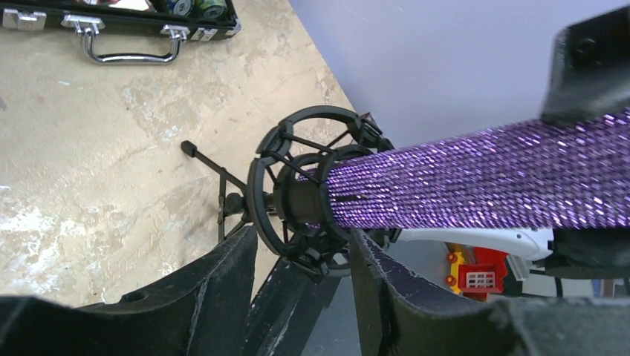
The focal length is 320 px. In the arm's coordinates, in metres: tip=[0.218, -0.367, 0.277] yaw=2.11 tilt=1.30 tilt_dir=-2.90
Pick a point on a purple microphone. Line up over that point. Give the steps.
Purple microphone: pixel (526, 174)
Spot straight below the gripper: (120, 262)
Error right in the picture ≈ 0.022 m
Error up in the picture ≈ 0.012 m
Picture right, in the arm's axes = (cos(yaw), sin(yaw)) = (cos(2.11), sin(2.11)) = (-0.513, 0.858)
Picture up, in the arm's axes = (-sin(yaw), cos(yaw)) = (-0.858, -0.513)
Move = error right × picture right + error up × picture up = 0.022 × (-0.513, 0.858) + 0.012 × (-0.858, -0.513) = (-0.022, 0.013) m
New position = tip + move = (0.218, -0.367) + (-0.022, 0.013) = (0.196, -0.354) m
Length of the move = √((-0.022)² + 0.013²) = 0.026 m
Lined up to begin with (within 0.02 m)? 0.026 ≥ 0.02, so no
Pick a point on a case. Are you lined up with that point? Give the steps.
Case: pixel (29, 15)
Spot straight below the gripper: (120, 262)
Error right in the picture ≈ -0.120 m
Error up in the picture ≈ 0.201 m
Picture right, in the arm's axes = (cos(yaw), sin(yaw)) = (cos(2.11), sin(2.11)) = (-0.513, 0.858)
Picture up, in the arm's axes = (-sin(yaw), cos(yaw)) = (-0.858, -0.513)
Move = error right × picture right + error up × picture up = -0.120 × (-0.513, 0.858) + 0.201 × (-0.858, -0.513) = (-0.111, -0.206) m
New position = tip + move = (0.218, -0.367) + (-0.111, -0.206) = (0.107, -0.573) m
Length of the move = √((-0.111)² + (-0.206)²) = 0.234 m
Lined up (within 0.02 m)? 0.234 ≥ 0.02, so no
